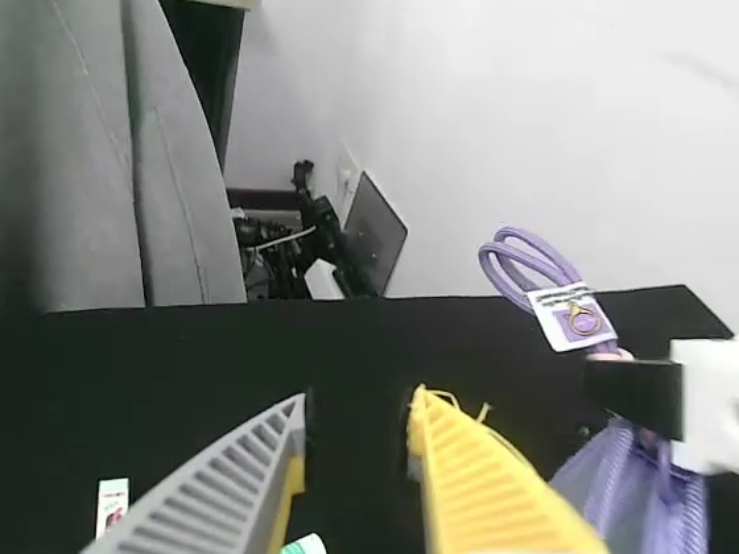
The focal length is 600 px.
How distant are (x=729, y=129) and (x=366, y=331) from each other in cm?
47.8

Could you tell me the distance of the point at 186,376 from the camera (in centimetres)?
42.6

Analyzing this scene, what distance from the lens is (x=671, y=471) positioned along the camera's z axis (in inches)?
7.71

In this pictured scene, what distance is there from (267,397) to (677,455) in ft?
0.974

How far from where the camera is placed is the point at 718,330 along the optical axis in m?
0.643

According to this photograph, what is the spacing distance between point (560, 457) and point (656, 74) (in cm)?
51.2

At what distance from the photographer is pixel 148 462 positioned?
37.4 cm

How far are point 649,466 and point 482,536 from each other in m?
0.154

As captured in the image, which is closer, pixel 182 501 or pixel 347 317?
pixel 182 501

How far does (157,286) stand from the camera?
0.556 meters

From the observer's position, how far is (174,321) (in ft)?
1.500

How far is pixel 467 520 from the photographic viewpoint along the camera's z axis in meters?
0.086

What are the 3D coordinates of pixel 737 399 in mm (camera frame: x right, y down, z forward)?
(102, 34, 172)

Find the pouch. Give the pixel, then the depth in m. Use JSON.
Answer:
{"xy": [628, 504], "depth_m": 0.210}

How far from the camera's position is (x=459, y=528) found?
8.5 centimetres

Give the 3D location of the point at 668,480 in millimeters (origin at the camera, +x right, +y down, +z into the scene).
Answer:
(95, 65, 197)

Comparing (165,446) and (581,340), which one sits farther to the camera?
(165,446)

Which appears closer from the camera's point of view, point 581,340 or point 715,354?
point 715,354
